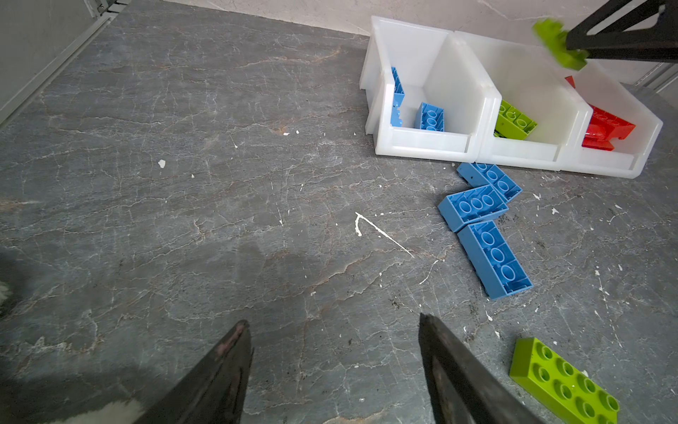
Q1. Would turning the camera right reduce the error in centring the blue lego @ (502, 276)? Return JSON.
A1. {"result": "yes"}

Q2. Suppose a hand presses on the camera-view right side of the green brick @ (545, 374) and shoves it sideways; will the green brick @ (545, 374) go away from the gripper or toward the gripper? Return JSON.
A2. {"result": "toward the gripper"}

